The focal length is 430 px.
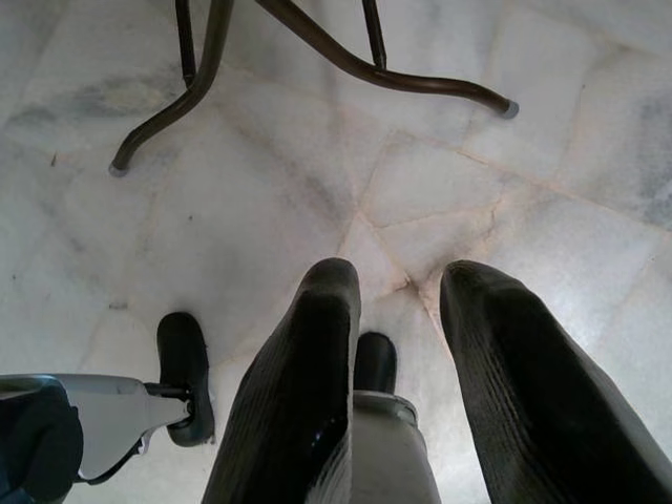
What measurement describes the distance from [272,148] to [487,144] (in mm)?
340

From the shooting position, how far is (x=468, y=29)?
2.195 ft

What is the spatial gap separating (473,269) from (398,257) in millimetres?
555

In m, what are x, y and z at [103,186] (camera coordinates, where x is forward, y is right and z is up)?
(0.700, -0.396, 0.100)

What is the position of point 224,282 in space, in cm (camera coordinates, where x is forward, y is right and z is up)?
(66.2, -18.0, -5.9)

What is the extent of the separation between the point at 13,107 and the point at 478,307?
93.0 cm

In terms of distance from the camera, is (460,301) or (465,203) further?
(465,203)

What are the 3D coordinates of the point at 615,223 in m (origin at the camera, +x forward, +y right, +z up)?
(0.618, 0.414, 0.033)

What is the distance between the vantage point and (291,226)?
663mm

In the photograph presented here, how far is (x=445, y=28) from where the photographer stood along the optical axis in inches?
26.47

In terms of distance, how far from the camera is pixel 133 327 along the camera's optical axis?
66.6 cm

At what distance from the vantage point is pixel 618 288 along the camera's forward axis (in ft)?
1.990

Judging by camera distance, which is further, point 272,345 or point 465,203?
point 465,203

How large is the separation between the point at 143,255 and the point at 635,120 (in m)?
0.800

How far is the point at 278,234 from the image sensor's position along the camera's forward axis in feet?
2.176

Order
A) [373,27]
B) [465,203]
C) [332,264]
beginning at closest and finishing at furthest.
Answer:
1. [332,264]
2. [373,27]
3. [465,203]

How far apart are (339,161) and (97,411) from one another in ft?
1.523

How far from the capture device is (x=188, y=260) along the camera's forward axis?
67.2 cm

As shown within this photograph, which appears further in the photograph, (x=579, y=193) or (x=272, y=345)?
(x=579, y=193)

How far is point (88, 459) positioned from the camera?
1.155 feet

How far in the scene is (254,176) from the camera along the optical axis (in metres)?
0.675

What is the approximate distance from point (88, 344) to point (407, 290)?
1.703 feet

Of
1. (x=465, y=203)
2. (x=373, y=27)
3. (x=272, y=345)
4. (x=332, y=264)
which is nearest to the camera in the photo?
(x=272, y=345)
